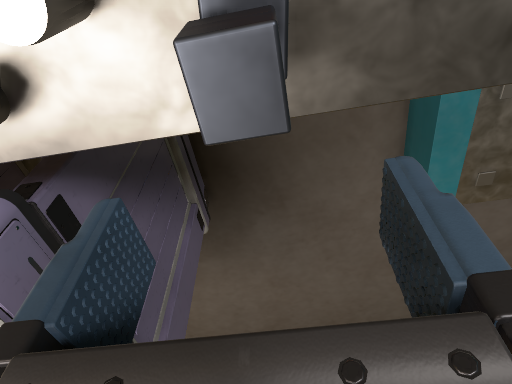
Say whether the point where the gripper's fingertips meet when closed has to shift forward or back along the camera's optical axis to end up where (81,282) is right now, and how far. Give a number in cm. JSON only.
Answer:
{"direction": "back", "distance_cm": 3.4}

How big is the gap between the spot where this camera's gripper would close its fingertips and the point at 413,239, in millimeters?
57

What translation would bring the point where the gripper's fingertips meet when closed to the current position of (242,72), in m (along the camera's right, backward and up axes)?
(-0.008, -0.066, 0.080)

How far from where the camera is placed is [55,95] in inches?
12.20

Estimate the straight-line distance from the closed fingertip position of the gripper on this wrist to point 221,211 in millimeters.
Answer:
1402

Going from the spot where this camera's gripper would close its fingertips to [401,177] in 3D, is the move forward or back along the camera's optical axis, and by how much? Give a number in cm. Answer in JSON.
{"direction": "back", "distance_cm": 2.7}

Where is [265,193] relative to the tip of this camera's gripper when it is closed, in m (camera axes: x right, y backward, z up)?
(0.041, -1.327, 0.003)

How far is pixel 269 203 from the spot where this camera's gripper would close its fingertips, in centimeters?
136.3

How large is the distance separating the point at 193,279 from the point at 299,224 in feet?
2.129

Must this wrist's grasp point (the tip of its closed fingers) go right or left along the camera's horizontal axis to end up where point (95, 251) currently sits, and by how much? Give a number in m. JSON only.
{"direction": "left", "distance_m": 0.050}

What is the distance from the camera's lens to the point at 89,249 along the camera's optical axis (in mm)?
104

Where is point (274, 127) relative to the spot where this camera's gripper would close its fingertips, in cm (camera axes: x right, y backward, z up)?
(1.2, -8.8, 5.2)

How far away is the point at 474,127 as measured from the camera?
3.564 feet

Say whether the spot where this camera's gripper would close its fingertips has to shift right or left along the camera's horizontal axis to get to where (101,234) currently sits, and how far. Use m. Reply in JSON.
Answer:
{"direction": "left", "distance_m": 0.050}

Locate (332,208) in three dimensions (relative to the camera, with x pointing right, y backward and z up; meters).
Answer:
(0.343, -1.509, -0.074)

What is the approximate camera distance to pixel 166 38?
0.917ft

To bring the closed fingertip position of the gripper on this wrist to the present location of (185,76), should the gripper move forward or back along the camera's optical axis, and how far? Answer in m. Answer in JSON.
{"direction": "forward", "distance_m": 0.068}

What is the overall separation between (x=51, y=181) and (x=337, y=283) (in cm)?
161.9

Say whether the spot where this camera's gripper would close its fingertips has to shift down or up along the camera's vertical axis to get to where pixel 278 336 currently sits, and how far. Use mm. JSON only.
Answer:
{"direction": "down", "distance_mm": 18}

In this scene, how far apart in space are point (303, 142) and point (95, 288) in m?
1.243
